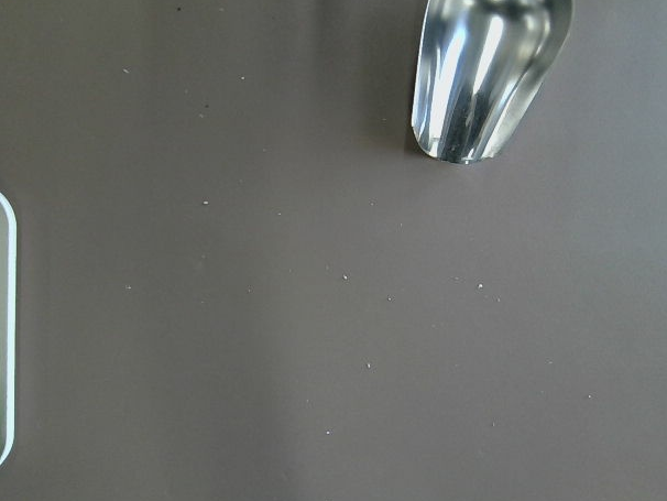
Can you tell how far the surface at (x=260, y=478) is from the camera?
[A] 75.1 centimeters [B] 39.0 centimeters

[B] 39.0 centimeters

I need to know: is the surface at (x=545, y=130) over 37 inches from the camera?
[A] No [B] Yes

[A] No

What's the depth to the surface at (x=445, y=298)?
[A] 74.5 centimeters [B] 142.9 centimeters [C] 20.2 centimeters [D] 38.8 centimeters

[D] 38.8 centimeters

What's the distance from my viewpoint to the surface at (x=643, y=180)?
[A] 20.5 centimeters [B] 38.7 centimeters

[B] 38.7 centimeters

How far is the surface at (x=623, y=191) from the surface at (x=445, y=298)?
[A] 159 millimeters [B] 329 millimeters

[A] 159 millimeters

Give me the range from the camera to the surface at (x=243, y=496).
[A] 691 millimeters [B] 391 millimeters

[B] 391 millimeters

